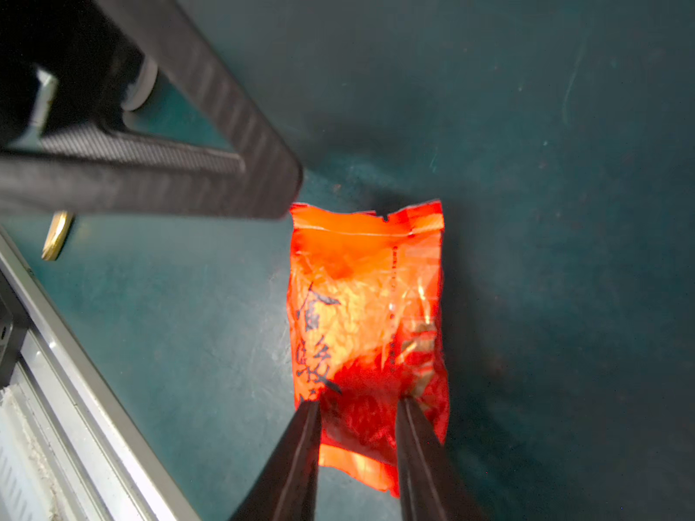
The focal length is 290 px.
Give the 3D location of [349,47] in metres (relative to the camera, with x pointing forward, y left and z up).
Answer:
(0.144, -0.001, 0.099)

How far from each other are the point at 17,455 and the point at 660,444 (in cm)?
40.0

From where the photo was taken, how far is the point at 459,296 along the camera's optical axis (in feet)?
0.372

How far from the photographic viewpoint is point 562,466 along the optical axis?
0.096 meters

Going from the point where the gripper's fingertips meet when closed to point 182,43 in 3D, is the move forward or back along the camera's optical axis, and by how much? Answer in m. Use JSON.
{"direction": "back", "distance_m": 0.043}

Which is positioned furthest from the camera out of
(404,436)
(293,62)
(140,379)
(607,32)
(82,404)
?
(82,404)

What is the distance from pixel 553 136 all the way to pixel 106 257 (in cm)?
27.8

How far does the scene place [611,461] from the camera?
9.1 cm

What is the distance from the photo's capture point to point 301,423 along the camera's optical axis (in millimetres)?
86

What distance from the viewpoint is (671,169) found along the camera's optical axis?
0.091m

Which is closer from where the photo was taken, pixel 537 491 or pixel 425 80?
pixel 537 491

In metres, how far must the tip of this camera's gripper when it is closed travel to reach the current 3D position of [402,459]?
0.022

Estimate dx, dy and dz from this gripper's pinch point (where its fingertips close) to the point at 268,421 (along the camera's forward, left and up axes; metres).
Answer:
(0.048, 0.039, -0.024)

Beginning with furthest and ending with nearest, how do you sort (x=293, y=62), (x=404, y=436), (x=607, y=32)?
(x=293, y=62) > (x=607, y=32) > (x=404, y=436)

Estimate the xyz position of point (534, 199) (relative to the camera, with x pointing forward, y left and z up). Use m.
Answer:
(0.106, -0.068, 0.021)

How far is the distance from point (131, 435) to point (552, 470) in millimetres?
224

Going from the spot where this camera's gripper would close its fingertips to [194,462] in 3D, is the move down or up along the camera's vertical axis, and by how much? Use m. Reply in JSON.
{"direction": "down", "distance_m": 0.054}

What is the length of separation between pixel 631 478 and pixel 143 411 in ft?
0.765

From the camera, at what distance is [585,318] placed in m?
0.097

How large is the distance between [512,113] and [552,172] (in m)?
0.026

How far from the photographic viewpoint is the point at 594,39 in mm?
103

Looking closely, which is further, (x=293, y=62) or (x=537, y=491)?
(x=293, y=62)

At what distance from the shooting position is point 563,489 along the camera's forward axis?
95mm

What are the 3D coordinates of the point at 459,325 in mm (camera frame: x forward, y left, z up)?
(112, -43, -23)

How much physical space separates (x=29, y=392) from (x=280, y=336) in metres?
0.253

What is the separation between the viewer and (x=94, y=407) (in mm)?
201

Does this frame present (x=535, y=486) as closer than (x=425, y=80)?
Yes
